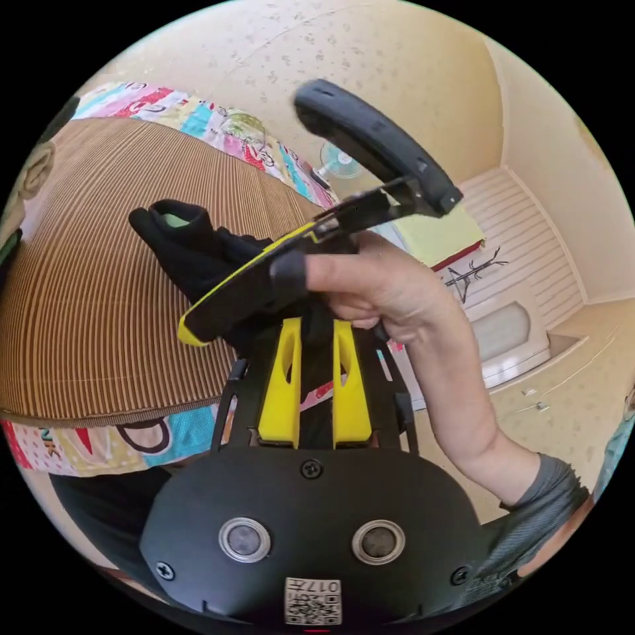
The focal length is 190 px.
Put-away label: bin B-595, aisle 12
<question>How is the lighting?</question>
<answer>The room is evenly and brightly lit, with no very dark areas inside the round view.</answer>
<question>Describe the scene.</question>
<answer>A round fisheye view shows a room with pale walls and a bed covered by a brown striped mat over a colourful sheet. A dark piece of clothing lies on the mat. In front, a hand holds a black and yellow gripper device.</answer>
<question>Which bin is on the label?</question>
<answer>Bin B-595</answer>
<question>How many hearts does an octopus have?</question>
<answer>An octopus has three hearts.</answer>
<question>What's the z-distance of the fan at (337, 158) from the camera, in centimetres? Reply in plain English.</question>
<answer>Estimated at 112.1 cm.</answer>
<question>What's the camera's distance to the point at (436, 237), in centimetres? Reply in plain English.</question>
<answer>The camera is 186.1 cm from the point at (436, 237).</answer>
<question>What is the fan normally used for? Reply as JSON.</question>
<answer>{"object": "fan", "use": "moving air to cool people or a room"}</answer>
